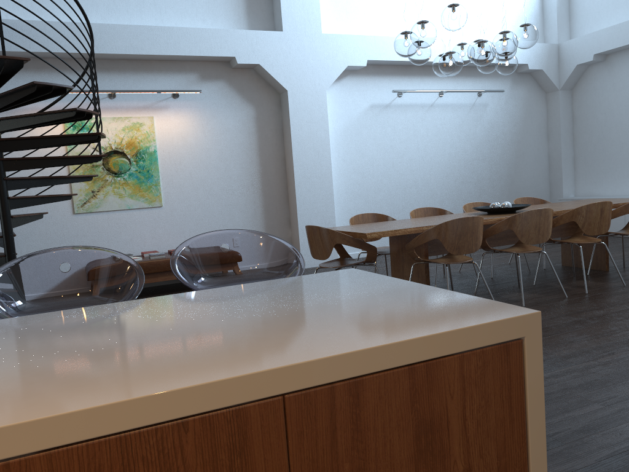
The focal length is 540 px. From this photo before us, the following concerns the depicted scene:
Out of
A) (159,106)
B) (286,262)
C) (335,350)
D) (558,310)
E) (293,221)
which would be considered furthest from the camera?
(293,221)

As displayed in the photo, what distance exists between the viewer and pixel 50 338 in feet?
4.26

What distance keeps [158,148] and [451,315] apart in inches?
262

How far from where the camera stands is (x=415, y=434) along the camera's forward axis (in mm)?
1095

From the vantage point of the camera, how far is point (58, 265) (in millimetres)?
2071

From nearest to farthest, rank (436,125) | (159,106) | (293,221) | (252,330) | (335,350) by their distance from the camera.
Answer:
(335,350), (252,330), (159,106), (293,221), (436,125)

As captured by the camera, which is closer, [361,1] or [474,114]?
[361,1]

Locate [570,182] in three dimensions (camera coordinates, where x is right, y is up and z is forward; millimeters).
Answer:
(4680, 970, 9942)

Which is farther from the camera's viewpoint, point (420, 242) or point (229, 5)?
point (229, 5)

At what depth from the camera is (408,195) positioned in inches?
351

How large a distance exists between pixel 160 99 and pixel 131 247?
2009mm

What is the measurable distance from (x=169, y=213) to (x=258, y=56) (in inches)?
97.1

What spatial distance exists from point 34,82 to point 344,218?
491 cm

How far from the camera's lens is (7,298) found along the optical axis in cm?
190

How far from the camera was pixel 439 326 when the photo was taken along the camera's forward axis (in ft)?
3.78

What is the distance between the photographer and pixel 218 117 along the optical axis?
24.9 ft

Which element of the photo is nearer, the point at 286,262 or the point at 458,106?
the point at 286,262

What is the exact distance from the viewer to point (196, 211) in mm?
7544

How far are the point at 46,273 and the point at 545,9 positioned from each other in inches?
403

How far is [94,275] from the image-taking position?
82.5 inches

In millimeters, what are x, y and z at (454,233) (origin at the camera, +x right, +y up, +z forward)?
(1144, 18, 4458)

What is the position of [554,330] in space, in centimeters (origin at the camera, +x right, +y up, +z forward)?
(175, -69, 397)

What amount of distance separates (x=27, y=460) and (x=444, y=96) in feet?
29.8
